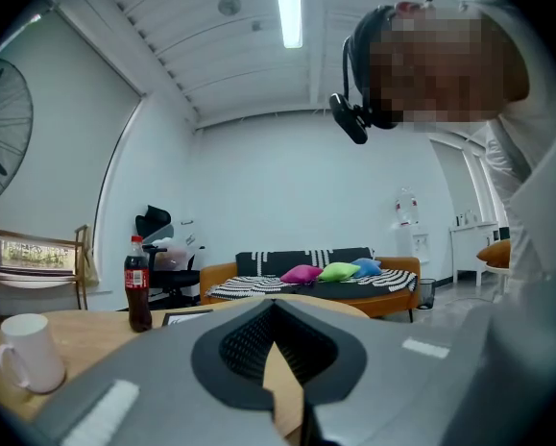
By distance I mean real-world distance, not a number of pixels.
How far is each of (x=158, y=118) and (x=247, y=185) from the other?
4.966 ft

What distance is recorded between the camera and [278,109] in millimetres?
1894

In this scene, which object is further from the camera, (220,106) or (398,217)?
(220,106)

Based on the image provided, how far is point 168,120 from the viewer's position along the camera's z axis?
1475 millimetres

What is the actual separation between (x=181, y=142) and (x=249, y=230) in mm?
1718

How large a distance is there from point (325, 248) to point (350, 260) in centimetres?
30.4

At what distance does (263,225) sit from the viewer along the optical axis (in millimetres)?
1728

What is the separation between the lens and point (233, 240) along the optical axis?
5.680ft

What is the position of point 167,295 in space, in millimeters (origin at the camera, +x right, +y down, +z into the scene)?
(-1255, 819, 1289)

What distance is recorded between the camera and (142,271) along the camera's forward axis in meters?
0.266

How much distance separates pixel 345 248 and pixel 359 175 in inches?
38.37

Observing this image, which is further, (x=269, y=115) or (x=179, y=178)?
(x=269, y=115)

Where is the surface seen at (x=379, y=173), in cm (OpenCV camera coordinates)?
(138.1, -68.0, 169.7)

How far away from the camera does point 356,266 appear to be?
1089 millimetres

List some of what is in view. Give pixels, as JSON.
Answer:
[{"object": "tabletop", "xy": [80, 333]}]

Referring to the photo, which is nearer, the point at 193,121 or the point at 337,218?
the point at 337,218

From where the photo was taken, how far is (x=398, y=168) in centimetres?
168.3

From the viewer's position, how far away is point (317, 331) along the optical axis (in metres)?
0.065
